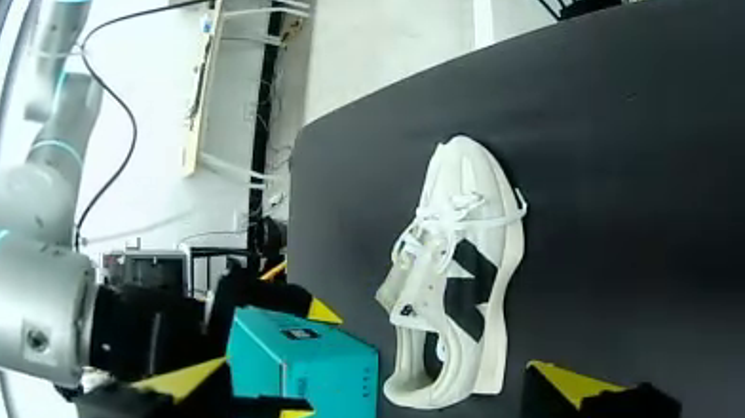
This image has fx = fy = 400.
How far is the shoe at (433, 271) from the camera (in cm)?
40.3
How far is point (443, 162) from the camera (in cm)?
41.2
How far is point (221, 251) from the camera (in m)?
3.116
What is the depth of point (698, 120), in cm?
23.4
